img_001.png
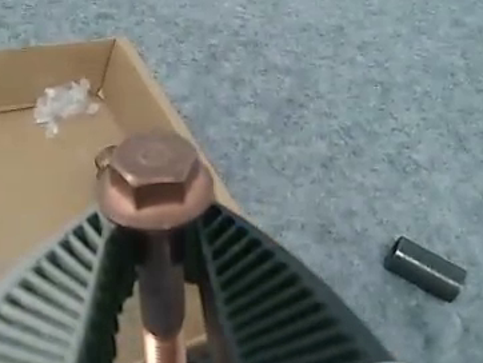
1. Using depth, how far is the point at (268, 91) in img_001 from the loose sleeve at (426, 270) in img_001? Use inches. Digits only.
5.5
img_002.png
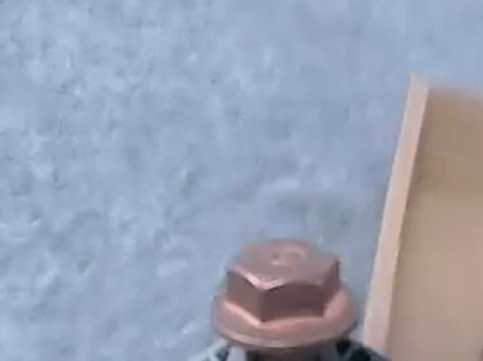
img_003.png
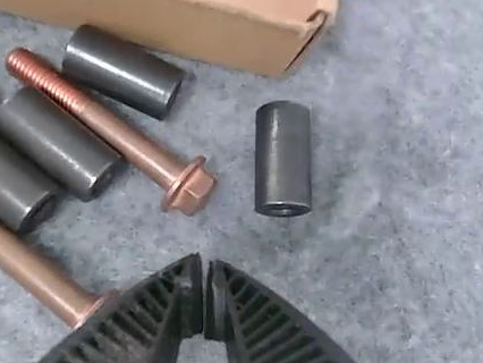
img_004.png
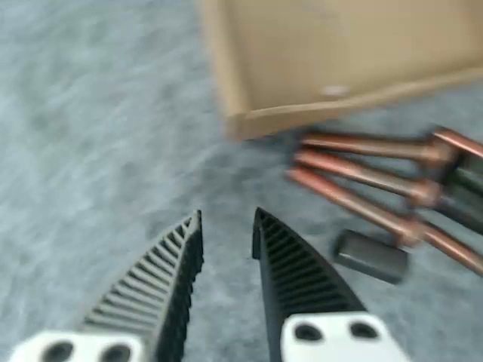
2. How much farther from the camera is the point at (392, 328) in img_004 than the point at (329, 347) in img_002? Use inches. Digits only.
2.4
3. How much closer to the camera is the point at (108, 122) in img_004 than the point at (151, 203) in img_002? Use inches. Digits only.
3.2
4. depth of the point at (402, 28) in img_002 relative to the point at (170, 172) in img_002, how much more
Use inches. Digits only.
2.9
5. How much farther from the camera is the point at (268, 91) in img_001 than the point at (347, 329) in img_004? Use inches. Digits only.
11.4
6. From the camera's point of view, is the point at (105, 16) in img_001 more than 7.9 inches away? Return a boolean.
true
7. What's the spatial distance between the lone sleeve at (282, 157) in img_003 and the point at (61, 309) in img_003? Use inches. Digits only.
3.1
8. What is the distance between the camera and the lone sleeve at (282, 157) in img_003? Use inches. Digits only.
6.3
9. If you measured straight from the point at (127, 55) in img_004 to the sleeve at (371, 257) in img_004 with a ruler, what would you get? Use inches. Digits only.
6.5
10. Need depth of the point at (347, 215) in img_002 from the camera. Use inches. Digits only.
10.4
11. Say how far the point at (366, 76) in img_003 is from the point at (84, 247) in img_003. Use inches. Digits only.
4.7
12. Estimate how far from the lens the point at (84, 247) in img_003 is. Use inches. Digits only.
6.1
